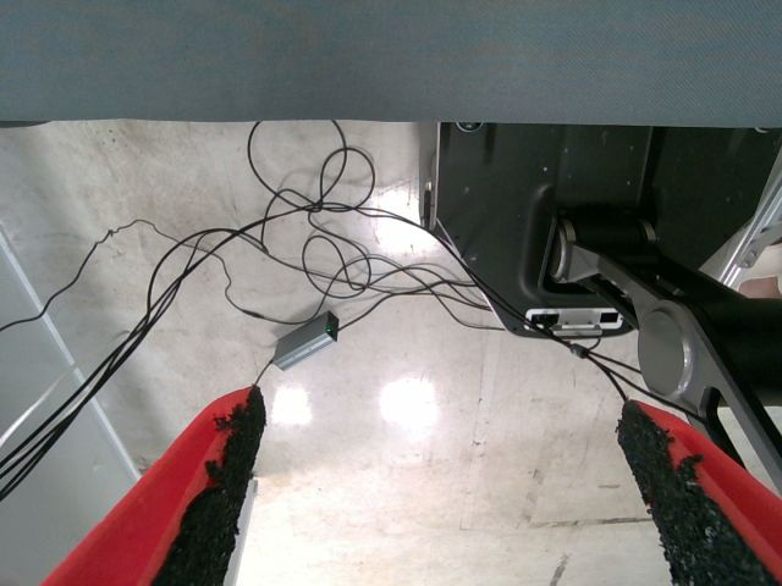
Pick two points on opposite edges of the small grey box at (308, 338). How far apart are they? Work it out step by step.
Physical span: about 22.2 cm
Opposite edges: (272, 359), (338, 322)
Span in the image = sqrt((338 - 272)^2 + (359 - 322)^2) = 76 px
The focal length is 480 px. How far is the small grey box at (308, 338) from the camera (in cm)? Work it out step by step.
Distance = focal length * physical span / span in the image = 480 * 22.2 / 76 = 140.2 cm
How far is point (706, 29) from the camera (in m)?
0.19
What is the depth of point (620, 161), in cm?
87.3
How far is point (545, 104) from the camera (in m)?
0.20
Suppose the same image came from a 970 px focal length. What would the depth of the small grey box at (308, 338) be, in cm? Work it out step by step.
Distance = focal length * physical span / span in the image = 970 * 22.2 / 76 = 283.3 cm
